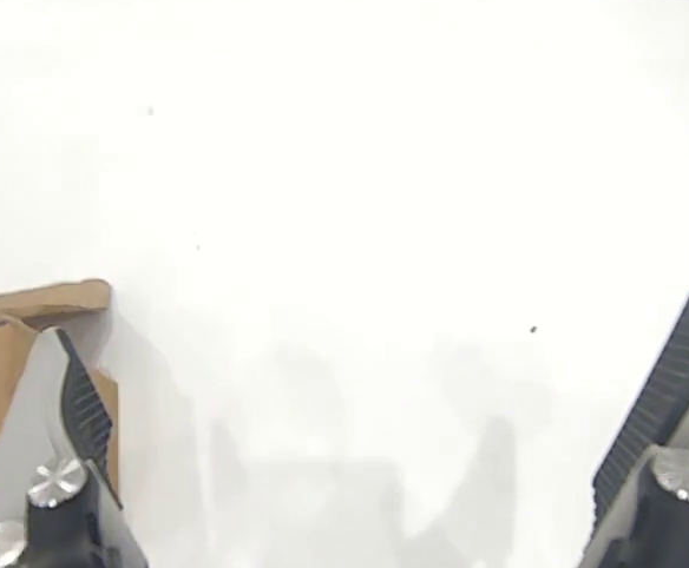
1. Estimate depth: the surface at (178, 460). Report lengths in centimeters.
Estimated at 24.6 cm.
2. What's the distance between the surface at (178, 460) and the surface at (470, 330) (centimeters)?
approx 14.5 cm
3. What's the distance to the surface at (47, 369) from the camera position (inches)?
Looks like 4.0 in.
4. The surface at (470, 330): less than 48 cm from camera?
yes
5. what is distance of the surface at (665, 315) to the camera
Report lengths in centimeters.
26.6 cm.
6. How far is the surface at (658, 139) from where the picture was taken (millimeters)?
Estimated at 314 mm.
